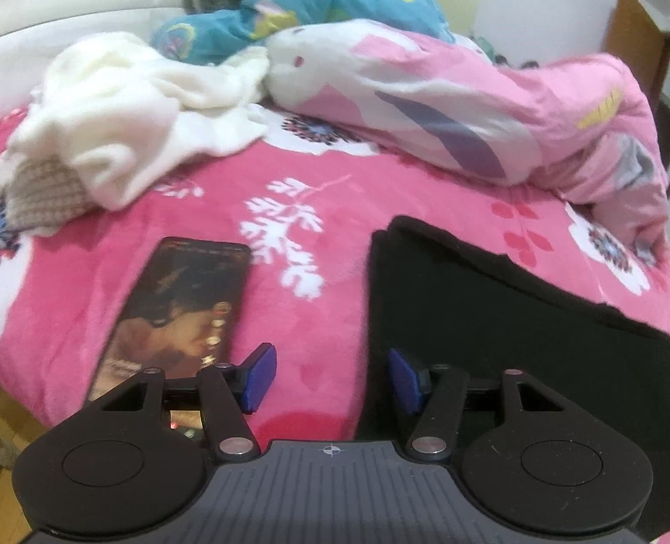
Prompt: What's the as-the-crow-flies distance from the spot at (268, 152) to the spot at (218, 174)? (in cm)
Response: 10.3 cm.

Prompt: Which is at less depth: the phone seen at (175, 311) or the black garment seen at (506, 320)?
Response: The phone.

Prompt: nearer the camera? the white fluffy blanket seen at (128, 115) or the pink floral bedspread seen at (332, 207)
Response: The white fluffy blanket.

Prompt: Report the point-to-point distance between the phone seen at (175, 311) and the black garment seen at (506, 320). (in cm)
Response: 24.6 cm.

Prompt: depth of the pink quilt seen at (461, 110) relative to the spot at (262, 527), how much more
(in cm)
Response: 37.1 cm.

Prompt: Could you tell me how far apart the pink floral bedspread seen at (332, 207) and the pink quilt seen at (461, 110) really are? (in cm)
Response: 26.9 cm.

Prompt: Looking at this photo, would you say the spot at (268, 152) is nearer to the camera than the spot at (218, 174)?
Response: No.

